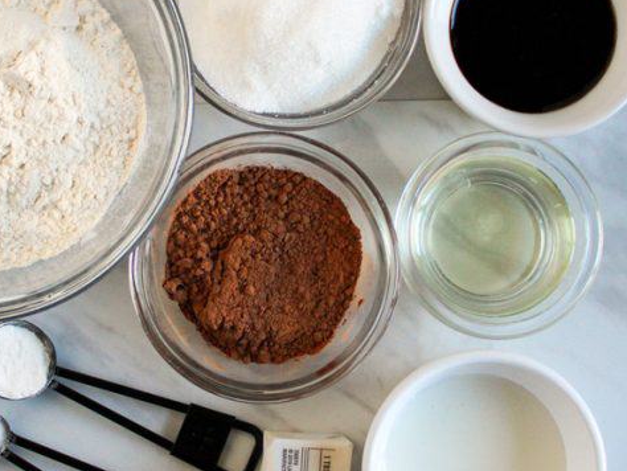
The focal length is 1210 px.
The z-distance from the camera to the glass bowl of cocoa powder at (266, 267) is 46.4 cm.
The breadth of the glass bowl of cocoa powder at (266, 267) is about 10.6 cm.
